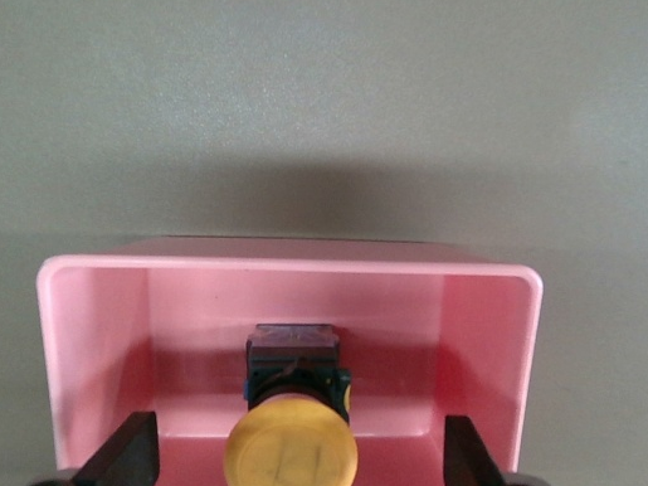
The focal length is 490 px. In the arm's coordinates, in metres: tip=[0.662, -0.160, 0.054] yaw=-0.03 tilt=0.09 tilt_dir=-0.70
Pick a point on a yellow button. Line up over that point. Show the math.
Yellow button: pixel (291, 460)
Spot straight below the gripper: (305, 427)
Offset right in the image ≈ -0.004 m
Offset up in the image ≈ 0.004 m
Image right, in the arm's axes = (cos(yaw), sin(yaw)) = (cos(-0.03), sin(-0.03)) = (1.000, -0.030)
Image up, in the arm's axes = (-sin(yaw), cos(yaw)) = (0.030, 1.000)
Move = offset right × image right + offset up × image up = -0.004 × (1.000, -0.030) + 0.004 × (0.030, 1.000) = (-0.004, 0.004) m
Goal = tip + move = (0.662, -0.160) + (-0.004, 0.004) = (0.658, -0.156) m
Distance to move = √((-0.004)² + 0.004²) = 0.006 m
Lined up before the move (within 0.02 m)? 0.006 < 0.02, so yes
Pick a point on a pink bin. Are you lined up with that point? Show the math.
Pink bin: pixel (283, 266)
Spot straight below the gripper: (305, 427)
Offset right in the image ≈ -0.006 m
Offset up in the image ≈ 0.058 m
Image right, in the arm's axes = (cos(yaw), sin(yaw)) = (cos(-0.03), sin(-0.03)) = (1.000, -0.030)
Image up, in the arm's axes = (-sin(yaw), cos(yaw)) = (0.030, 1.000)
Move = offset right × image right + offset up × image up = -0.006 × (1.000, -0.030) + 0.058 × (0.030, 1.000) = (-0.004, 0.058) m
Goal = tip + move = (0.662, -0.160) + (-0.004, 0.058) = (0.658, -0.102) m
Distance to move = √((-0.004)² + 0.058²) = 0.058 m
Lined up (within 0.02 m)? 0.058 ≥ 0.02, so no
